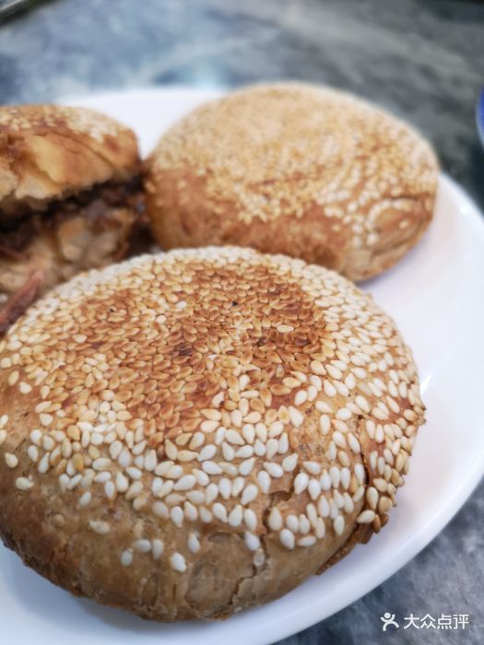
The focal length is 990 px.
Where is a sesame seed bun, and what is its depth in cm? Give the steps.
Location: (293, 180)
Edges: (147, 166), (434, 191)
Apparent size = sqrt((434 - 147)**2 + (191 - 166)**2) = 288 px
Physical size ~ 8.5 cm
Depth = focal length * physical size / apparent size = 990 * 8.5 / 288 = 29.2 cm
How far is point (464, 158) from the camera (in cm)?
38.0
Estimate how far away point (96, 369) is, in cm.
22.8
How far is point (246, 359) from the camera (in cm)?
22.7
